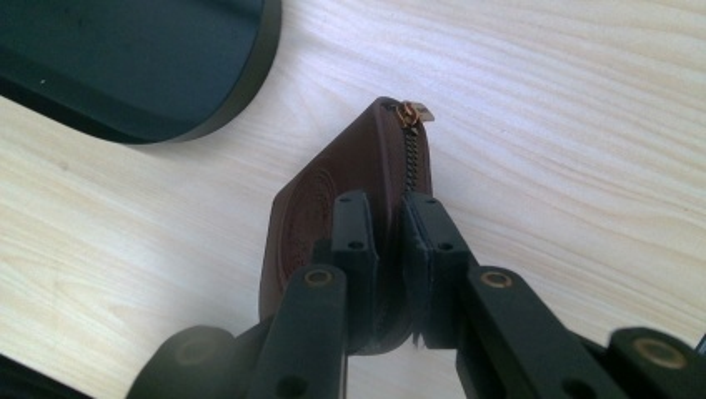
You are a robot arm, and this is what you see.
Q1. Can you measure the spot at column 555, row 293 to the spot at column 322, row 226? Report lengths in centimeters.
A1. 14.7 centimeters

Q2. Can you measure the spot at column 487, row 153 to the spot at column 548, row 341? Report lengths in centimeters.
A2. 16.2 centimeters

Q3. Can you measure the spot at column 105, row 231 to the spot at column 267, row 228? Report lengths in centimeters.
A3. 11.0 centimeters

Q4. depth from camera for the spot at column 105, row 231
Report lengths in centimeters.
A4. 23.5 centimeters

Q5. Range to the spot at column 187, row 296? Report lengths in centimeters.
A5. 23.6 centimeters

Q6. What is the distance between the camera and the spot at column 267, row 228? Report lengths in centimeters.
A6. 22.3 centimeters

